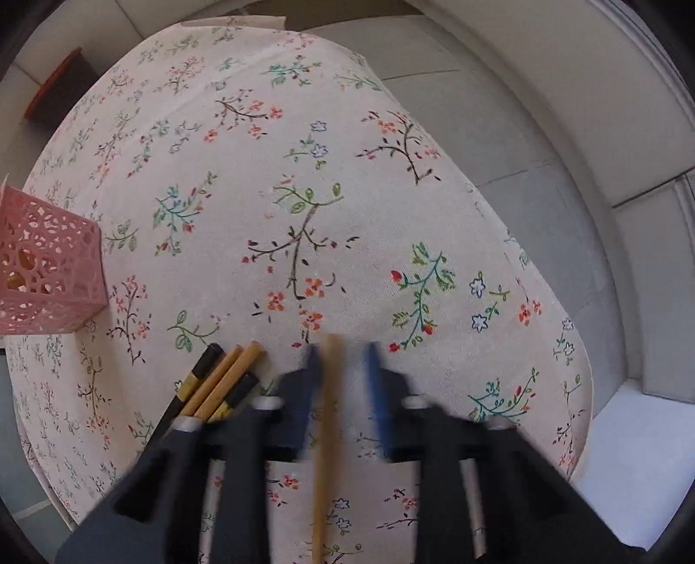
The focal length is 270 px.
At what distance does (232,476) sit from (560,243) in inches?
22.88

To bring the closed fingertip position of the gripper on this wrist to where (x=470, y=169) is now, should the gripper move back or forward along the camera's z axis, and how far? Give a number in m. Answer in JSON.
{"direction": "forward", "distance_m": 0.277}

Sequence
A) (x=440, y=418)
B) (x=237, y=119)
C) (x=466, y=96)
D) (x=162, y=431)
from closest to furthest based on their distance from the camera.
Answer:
(x=440, y=418) < (x=162, y=431) < (x=237, y=119) < (x=466, y=96)

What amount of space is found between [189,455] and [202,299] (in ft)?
0.30

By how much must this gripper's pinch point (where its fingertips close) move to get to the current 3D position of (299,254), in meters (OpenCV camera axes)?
(-0.023, -0.052, 0.000)

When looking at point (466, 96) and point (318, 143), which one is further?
point (466, 96)

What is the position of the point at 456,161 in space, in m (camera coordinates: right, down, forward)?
(0.202, -0.223, 0.408)

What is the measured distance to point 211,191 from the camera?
0.444 feet

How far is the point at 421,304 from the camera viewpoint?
125 millimetres

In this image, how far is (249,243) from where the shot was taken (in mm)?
131

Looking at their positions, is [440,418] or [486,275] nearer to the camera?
[440,418]

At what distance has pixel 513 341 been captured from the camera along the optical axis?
121 mm

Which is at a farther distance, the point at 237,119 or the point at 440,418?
the point at 237,119

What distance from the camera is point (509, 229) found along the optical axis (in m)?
0.40

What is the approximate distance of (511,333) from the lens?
12.1 centimetres

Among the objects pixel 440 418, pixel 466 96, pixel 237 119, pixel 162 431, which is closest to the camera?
pixel 440 418

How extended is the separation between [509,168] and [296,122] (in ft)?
1.51

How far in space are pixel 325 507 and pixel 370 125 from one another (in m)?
0.22

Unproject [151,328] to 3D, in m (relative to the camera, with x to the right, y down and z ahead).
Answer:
(-0.114, 0.025, 0.129)

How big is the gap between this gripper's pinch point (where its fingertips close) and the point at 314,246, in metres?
0.06

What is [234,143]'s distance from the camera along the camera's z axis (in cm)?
13.8

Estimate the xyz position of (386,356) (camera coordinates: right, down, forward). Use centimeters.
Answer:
(2.1, 3.3, 12.4)

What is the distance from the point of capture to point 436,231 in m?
0.13

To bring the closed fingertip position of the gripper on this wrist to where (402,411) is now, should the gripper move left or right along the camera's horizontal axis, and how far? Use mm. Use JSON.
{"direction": "right", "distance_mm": 18}

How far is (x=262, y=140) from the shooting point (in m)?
0.14

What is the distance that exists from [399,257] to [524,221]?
41.8 centimetres

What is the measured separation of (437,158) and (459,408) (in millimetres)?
138
